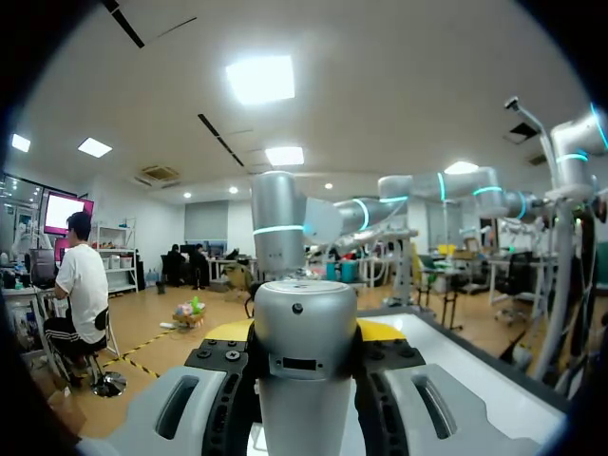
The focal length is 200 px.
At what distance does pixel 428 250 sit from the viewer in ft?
13.72

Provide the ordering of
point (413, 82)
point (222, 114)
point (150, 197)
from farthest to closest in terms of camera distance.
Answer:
point (150, 197) > point (222, 114) > point (413, 82)

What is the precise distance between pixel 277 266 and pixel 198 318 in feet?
8.25

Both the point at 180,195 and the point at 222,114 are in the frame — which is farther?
the point at 180,195

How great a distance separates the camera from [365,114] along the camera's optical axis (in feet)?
6.94

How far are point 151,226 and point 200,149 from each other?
2980 millimetres

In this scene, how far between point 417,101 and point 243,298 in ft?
14.26

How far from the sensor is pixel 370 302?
3289mm

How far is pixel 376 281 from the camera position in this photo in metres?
4.79

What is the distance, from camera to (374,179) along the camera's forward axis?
13.900 ft

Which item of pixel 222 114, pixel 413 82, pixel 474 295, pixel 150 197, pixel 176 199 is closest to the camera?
pixel 413 82

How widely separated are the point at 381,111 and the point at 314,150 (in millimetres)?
1368

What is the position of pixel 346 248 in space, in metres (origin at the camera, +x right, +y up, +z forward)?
(0.333, -0.120, 1.777)

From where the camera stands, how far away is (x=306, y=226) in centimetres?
42.8

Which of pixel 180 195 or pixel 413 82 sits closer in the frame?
pixel 413 82

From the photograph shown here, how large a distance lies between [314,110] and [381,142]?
4.125 ft

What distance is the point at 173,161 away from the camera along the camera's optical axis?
111.92 inches

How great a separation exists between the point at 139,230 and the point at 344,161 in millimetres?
4973

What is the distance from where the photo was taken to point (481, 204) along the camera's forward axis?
20.35 inches

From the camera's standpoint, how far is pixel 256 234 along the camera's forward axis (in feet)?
1.21

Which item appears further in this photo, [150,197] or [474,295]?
[150,197]

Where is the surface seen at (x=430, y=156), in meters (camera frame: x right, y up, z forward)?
(2.211, 1.432, 2.970)

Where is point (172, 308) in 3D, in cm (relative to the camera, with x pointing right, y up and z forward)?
(-232.8, -124.9, 269.1)
